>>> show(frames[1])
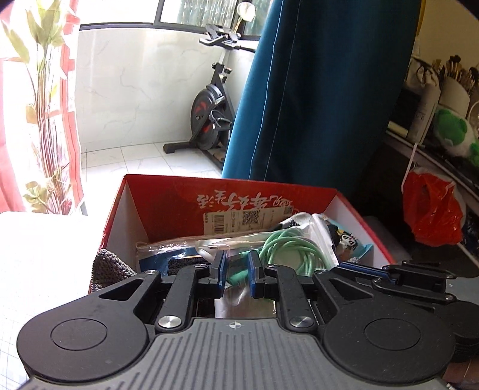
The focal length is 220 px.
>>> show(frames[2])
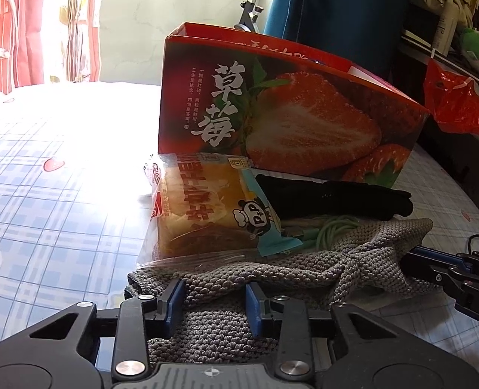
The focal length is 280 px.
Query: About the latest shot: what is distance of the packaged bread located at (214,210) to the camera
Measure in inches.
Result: Around 7.2 in.
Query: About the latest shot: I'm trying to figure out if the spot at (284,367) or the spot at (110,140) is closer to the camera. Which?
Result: The spot at (284,367).
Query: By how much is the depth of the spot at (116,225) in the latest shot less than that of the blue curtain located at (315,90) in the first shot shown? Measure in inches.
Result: 4.5 in.
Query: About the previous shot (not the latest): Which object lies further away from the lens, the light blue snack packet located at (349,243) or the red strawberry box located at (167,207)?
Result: The red strawberry box.
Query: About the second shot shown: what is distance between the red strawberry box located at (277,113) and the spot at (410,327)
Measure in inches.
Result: Around 9.0 in.
